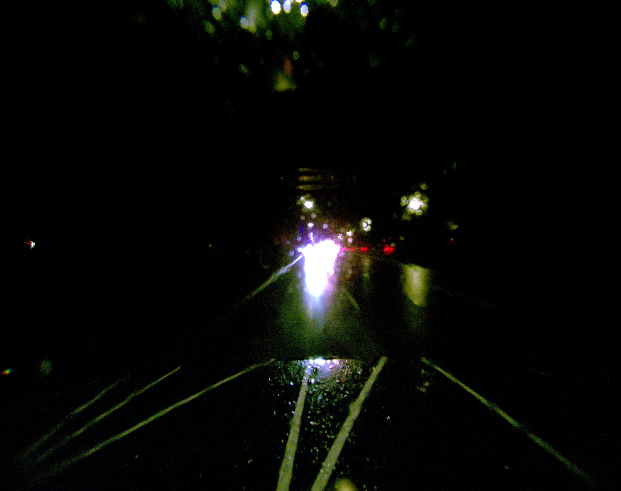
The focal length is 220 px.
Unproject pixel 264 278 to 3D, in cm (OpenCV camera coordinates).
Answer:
(-218, 140, 1009)

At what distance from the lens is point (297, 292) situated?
7.79 metres

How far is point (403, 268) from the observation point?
14.2 metres

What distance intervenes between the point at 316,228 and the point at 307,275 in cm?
4611

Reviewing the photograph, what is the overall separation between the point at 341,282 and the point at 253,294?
4.19m

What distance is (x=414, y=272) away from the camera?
12.1 meters

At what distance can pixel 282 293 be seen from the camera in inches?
304

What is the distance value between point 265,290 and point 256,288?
553 millimetres

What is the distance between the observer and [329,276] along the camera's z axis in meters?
12.0

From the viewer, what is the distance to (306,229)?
59.1m

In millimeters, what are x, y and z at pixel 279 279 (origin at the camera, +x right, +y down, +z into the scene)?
(-1693, 1639, 11339)

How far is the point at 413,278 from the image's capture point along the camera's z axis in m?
10.3

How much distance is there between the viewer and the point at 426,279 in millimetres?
9897

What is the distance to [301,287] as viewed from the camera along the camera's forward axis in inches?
345

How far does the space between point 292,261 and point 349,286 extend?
13.3 m

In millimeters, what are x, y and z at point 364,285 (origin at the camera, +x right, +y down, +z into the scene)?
(2194, 1550, 9095)
